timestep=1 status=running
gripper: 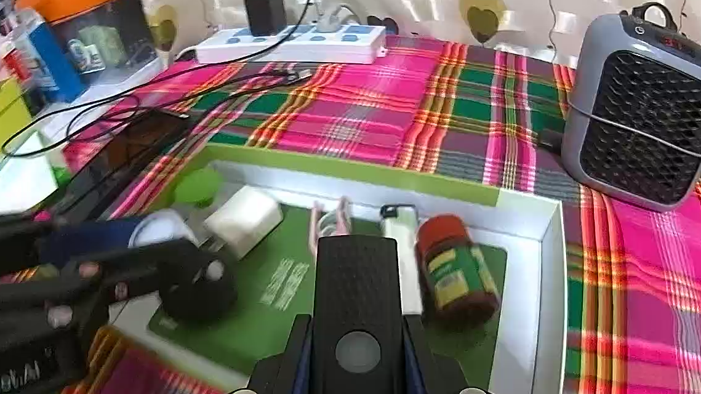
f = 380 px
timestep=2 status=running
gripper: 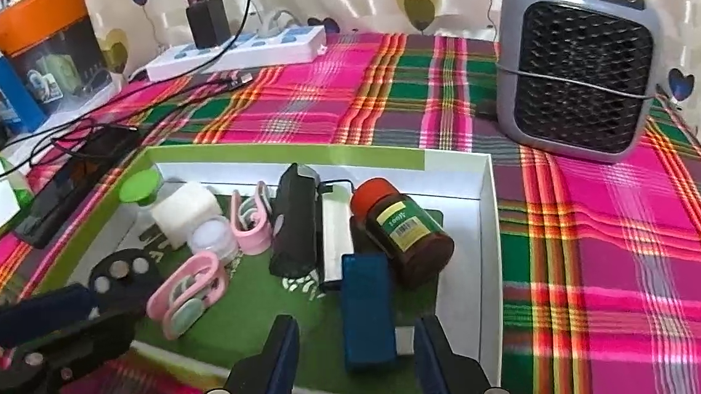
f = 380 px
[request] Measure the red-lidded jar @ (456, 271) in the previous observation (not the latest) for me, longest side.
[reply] 2.3 inches
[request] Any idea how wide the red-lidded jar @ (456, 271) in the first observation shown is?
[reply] 1.2 inches
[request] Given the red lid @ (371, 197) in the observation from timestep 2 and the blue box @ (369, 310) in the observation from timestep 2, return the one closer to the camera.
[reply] The blue box
